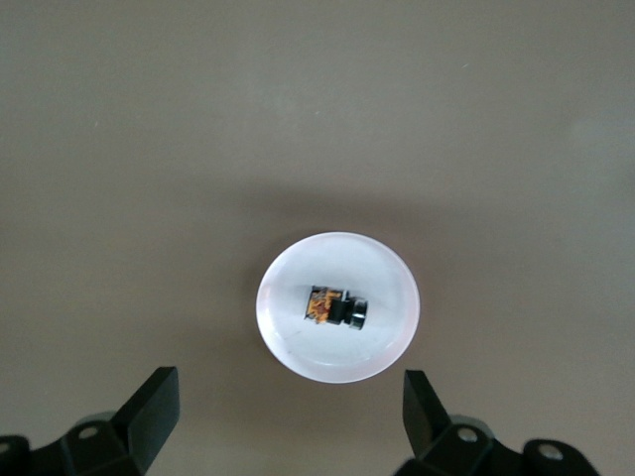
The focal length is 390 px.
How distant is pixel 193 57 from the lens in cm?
39.7

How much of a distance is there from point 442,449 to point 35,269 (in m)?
0.51

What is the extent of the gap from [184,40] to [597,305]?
1.808 feet

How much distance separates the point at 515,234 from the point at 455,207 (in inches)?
2.99

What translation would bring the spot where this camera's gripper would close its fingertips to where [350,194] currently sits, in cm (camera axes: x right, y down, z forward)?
(4.5, -10.9, 26.3)

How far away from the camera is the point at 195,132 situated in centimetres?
41.5

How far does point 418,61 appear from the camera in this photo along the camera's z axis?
393 millimetres

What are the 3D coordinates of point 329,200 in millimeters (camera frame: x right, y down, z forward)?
(11, -43, 429)

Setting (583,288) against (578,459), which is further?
(583,288)

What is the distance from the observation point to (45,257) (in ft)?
1.48

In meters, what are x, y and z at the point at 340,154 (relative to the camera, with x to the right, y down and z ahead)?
(0.022, -0.093, 0.416)

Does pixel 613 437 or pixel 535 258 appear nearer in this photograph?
pixel 535 258

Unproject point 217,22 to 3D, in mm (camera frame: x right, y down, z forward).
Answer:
(-104, -222, 389)

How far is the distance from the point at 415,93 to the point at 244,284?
284 millimetres

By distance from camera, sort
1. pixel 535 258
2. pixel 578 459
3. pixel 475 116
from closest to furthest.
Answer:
pixel 578 459 < pixel 475 116 < pixel 535 258

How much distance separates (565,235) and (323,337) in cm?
30.1

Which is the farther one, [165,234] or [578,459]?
[165,234]

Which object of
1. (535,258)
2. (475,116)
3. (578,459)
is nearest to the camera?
(578,459)

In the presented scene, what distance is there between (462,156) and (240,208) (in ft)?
0.82

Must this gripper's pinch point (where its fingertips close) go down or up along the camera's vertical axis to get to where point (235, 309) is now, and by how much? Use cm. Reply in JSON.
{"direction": "down", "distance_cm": 2.5}

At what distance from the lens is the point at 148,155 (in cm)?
42.1

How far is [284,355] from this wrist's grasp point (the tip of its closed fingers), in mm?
308

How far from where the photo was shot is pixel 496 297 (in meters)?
0.45

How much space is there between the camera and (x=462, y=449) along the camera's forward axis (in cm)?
9.9

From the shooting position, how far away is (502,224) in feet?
1.41

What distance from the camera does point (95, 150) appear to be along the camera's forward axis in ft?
1.38

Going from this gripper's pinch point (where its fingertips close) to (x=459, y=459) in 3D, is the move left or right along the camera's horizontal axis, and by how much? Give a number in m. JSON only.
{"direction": "right", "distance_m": 0.046}
